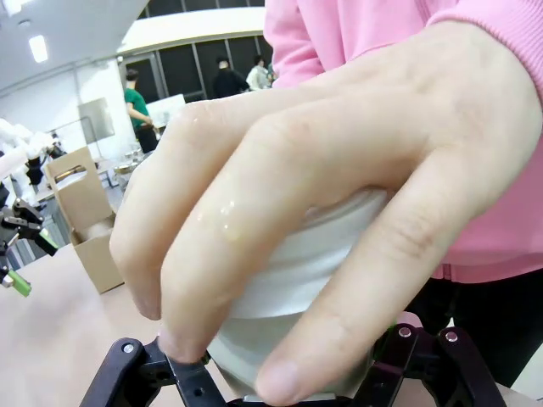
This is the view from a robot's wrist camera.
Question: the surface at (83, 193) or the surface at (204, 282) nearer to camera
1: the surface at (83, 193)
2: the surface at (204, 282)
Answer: 2: the surface at (204, 282)

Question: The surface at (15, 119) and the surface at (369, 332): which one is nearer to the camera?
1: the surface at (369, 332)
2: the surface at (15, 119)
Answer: 1: the surface at (369, 332)

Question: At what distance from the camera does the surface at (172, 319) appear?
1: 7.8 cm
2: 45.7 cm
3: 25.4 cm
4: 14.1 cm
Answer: 1: 7.8 cm

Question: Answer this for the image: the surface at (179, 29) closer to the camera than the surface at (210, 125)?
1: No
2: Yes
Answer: 1: No

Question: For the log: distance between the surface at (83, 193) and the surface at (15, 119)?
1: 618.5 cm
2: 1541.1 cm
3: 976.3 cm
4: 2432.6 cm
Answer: 1: 618.5 cm

